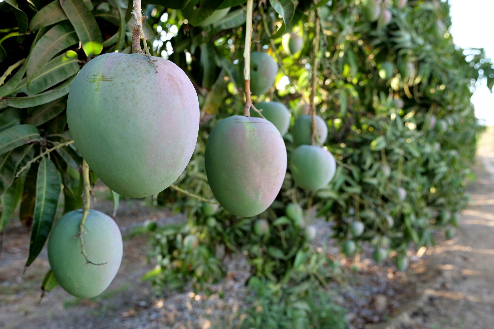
Prompt: Could you tell me the width of the large green mango seen at 134,121? Spell it out.
Response: One hundred twelve millimetres

Prompt: Quick one: is the small green mango seen at 94,248 under 42 millimetres wide?
Response: No

Prompt: Identify whichever of the large green mango seen at 134,121 and the small green mango seen at 94,248 lies farther from the camera.
Response: The small green mango

Prompt: How far is the elongated leaf seen at 44,206 from me, looking through this camera? Spell it out.
Response: Six hundred thirteen millimetres

